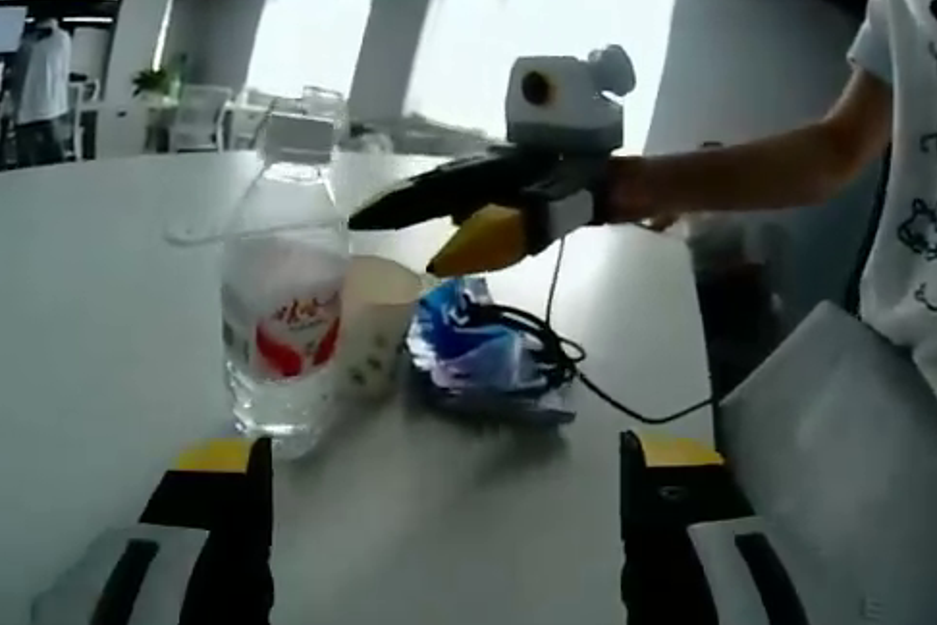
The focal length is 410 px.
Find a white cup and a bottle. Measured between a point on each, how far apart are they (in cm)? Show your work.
White cup: pixel (384, 290), depth ≈ 28.9 cm
Bottle: pixel (286, 247), depth ≈ 15.6 cm
Offset in the image plane ≈ 3.5 cm
Depth offset = 28.9 - 15.6 = 13.3 cm
Straight-line distance = √(offset in the image plane² + depth offset²) = √(3.5² + 13.3²) = 13.8 cm
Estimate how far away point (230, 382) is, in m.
0.183
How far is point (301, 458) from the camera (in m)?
0.203
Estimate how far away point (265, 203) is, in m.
0.153
